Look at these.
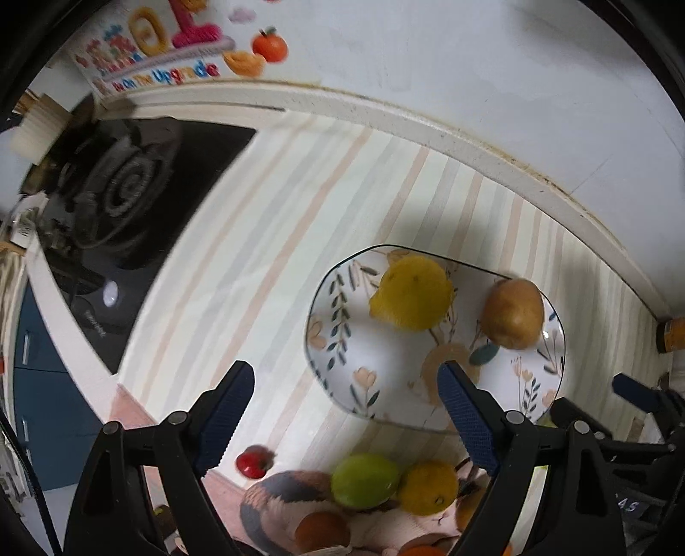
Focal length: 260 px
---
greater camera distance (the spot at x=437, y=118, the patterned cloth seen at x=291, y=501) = The spot at x=437, y=118
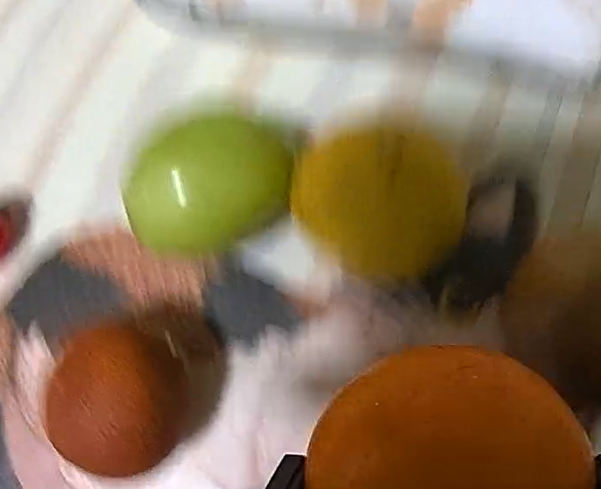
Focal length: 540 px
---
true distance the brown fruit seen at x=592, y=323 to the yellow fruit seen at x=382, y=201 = 76 mm
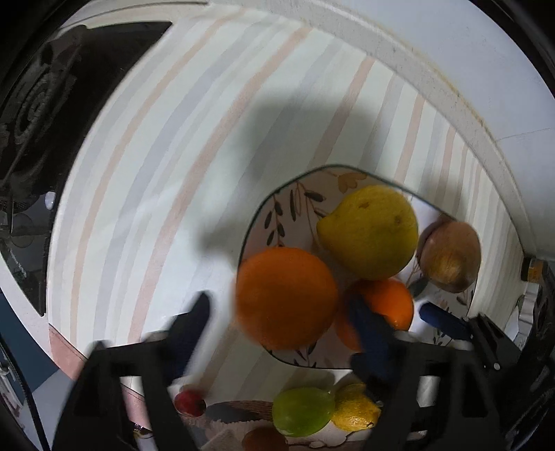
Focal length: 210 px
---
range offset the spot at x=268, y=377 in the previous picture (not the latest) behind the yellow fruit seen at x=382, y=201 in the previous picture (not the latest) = 39 mm
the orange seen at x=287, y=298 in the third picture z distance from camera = 101 mm
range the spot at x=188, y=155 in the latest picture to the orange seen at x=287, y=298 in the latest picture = 128 mm
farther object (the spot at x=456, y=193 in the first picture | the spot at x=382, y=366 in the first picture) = The spot at x=456, y=193 in the first picture
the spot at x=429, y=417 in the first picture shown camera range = 204 mm
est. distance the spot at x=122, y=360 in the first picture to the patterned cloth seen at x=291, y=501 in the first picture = 264 mm
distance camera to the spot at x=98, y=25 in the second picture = 242 mm
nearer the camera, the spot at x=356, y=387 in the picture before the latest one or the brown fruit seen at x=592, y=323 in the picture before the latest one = The spot at x=356, y=387 in the picture before the latest one
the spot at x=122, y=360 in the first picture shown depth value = 238 mm
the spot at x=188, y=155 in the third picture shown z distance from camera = 147 mm
